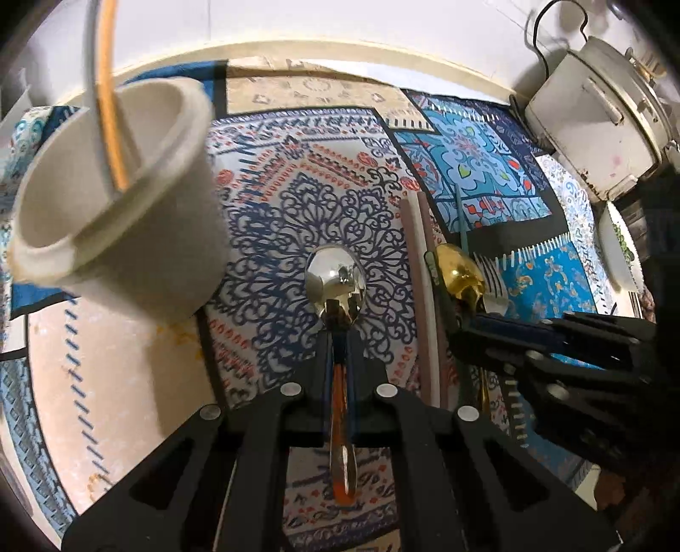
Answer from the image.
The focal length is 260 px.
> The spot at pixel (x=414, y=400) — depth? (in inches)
2.9 inches.
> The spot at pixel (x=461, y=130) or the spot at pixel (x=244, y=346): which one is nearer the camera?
The spot at pixel (x=244, y=346).
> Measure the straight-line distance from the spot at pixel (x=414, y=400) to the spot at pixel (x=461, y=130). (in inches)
11.8 inches.
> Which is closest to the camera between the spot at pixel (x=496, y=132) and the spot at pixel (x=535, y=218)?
The spot at pixel (x=535, y=218).
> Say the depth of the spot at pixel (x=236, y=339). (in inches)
5.0 inches.
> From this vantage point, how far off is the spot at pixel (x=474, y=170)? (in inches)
8.8 inches.
